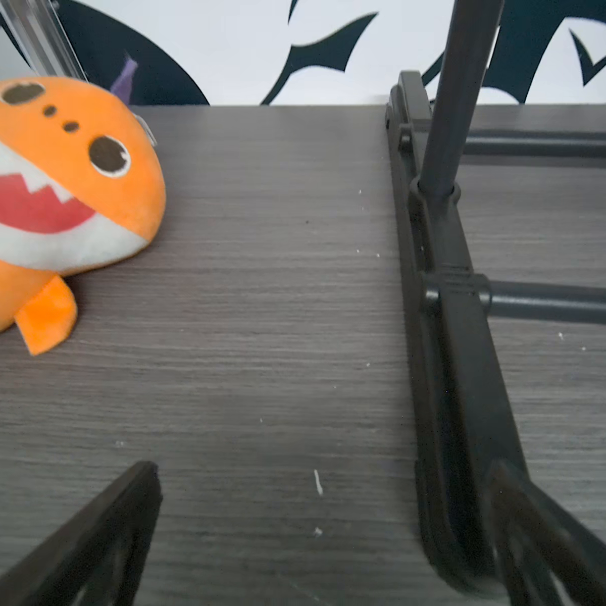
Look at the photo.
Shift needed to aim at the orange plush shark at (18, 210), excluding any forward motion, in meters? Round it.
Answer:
left: 0.16 m; up: 0.04 m
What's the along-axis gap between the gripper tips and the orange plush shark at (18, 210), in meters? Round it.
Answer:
0.12 m
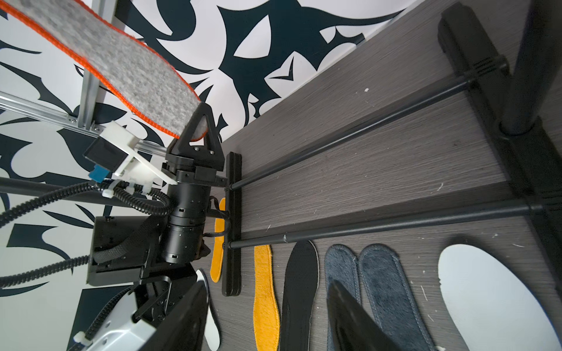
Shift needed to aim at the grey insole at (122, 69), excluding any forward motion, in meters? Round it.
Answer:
left: 0.17 m; up: 0.09 m
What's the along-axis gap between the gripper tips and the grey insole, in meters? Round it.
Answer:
0.18 m
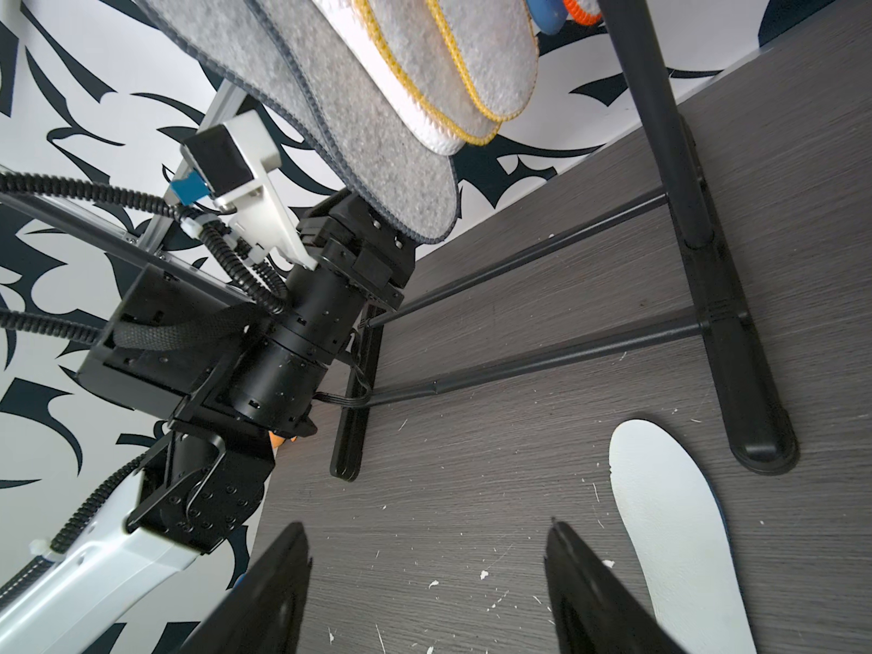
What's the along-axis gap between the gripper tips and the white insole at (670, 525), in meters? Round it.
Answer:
0.14 m
